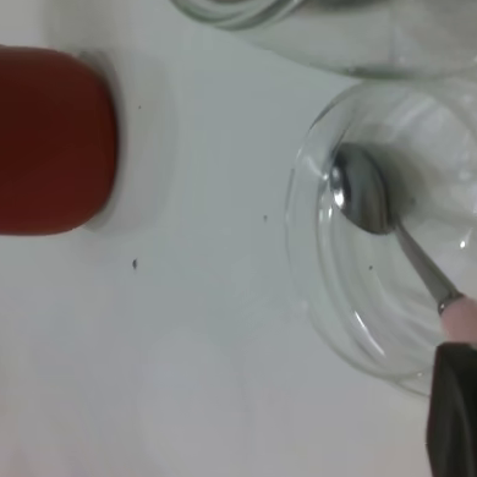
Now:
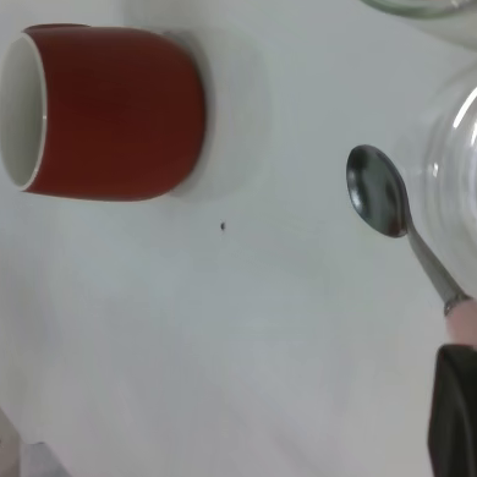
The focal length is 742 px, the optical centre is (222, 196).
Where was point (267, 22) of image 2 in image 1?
[172, 42]
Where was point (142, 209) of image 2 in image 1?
[61, 243]
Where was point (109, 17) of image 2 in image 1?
[32, 37]
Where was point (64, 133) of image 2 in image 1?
out of view
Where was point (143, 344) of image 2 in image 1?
[61, 389]
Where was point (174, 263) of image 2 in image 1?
[89, 302]
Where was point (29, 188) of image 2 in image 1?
out of view
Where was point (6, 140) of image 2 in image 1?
out of view
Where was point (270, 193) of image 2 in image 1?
[176, 229]
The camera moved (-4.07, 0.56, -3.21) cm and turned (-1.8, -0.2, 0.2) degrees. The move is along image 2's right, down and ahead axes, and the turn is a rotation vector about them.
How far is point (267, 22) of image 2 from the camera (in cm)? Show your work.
Match in image 1: (172, 42)
Lens distortion: small
Corrected for the turn = (172, 42) rotated by (1.8, 0.2, -0.2) degrees = (174, 18)
Parallax in x = 174 - 267 = -93 px
Pixels from centre = 174 - 222 = -48 px
Depth = (focal length × move right - pixels from centre × move ahead) / parallax = (742 × (-4.07) - (-48) × (-3.21)) / (-93) = (-3019.94 - 154.08) / (-93) = -3174.02 / (-93) = 34.1 cm
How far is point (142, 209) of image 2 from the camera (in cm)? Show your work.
Match in image 1: (61, 243)
Lens distortion: small
Corrected for the turn = (61, 243) rotated by (1.8, 0.2, -0.2) degrees = (64, 220)
Parallax in x = 64 - 142 = -78 px
Pixels from centre = 64 - 222 = -158 px
Depth = (focal length × move right - pixels from centre × move ahead) / parallax = (742 × (-4.07) - (-158) × (-3.21)) / (-78) = (-3019.94 - 507.18) / (-78) = -3527.12 / (-78) = 45.2 cm
